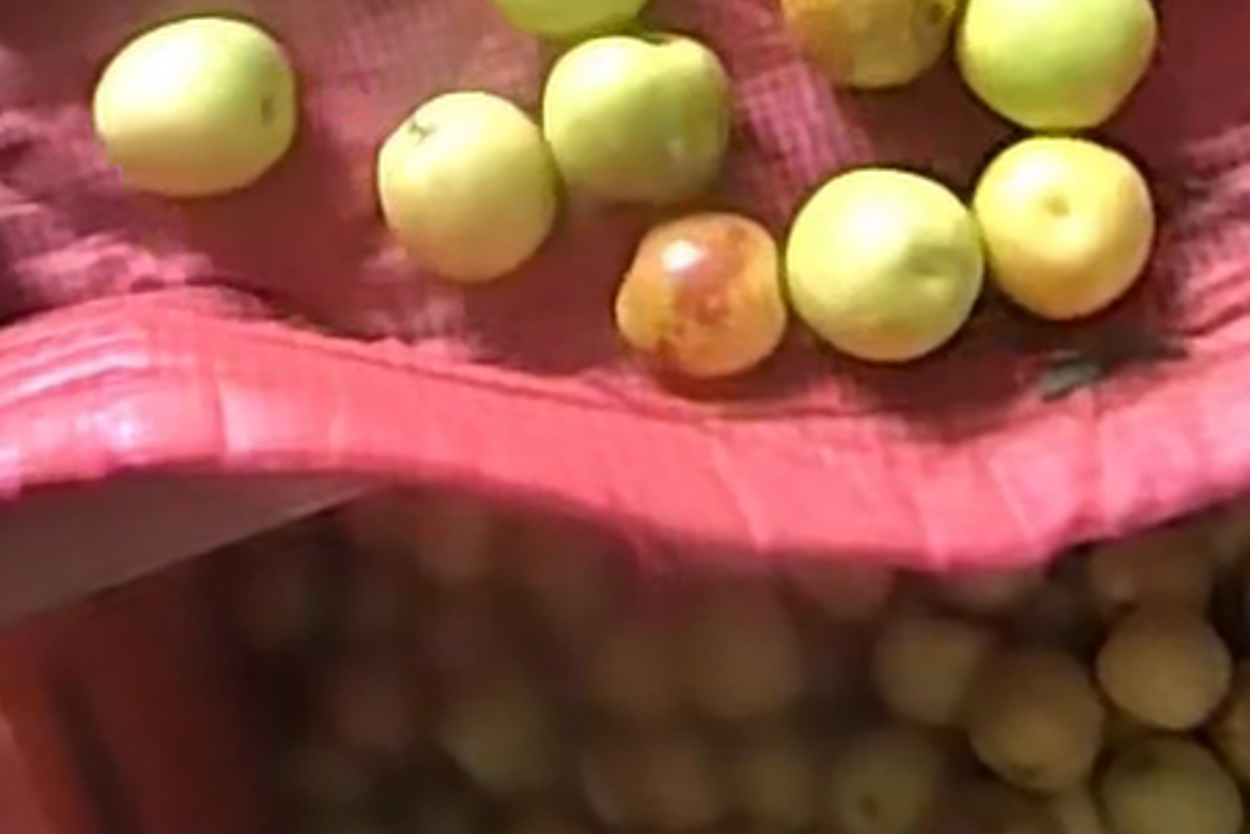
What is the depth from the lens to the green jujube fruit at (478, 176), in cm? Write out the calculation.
Opposite edges: (467, 91), (467, 284)
Real size parallel to the image plane ≈ 3.7 cm
Apparent size = 284 - 91 = 193 px
Focal length ≈ 2140 px
Depth = focal length * real size / apparent size = 2140 * 3.7 / 193 = 41.0 cm
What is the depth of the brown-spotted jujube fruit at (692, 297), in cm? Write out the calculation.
Opposite edges: (614, 300), (787, 300)
Real size parallel to the image plane ≈ 3.2 cm
Apparent size = 787 - 614 = 173 px
Depth = focal length * real size / apparent size = 2140 * 3.2 / 173 = 39.6 cm
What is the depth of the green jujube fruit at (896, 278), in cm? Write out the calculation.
Opposite edges: (783, 265), (985, 265)
Real size parallel to the image plane ≈ 3.7 cm
Apparent size = 985 - 783 = 202 px
Depth = focal length * real size / apparent size = 2140 * 3.7 / 202 = 39.2 cm
